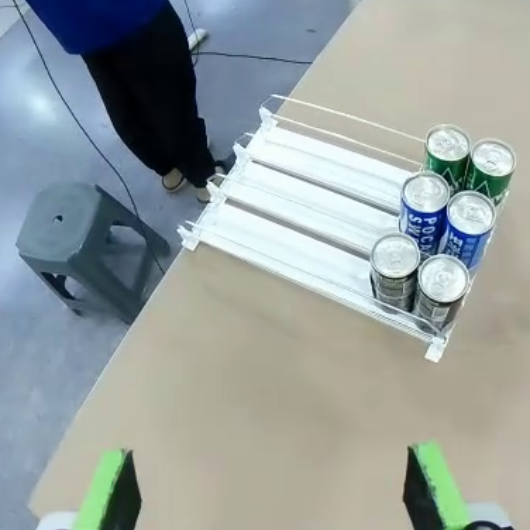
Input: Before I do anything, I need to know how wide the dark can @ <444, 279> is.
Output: ~2.0 in
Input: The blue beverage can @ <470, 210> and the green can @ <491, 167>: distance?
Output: ~2.5 in
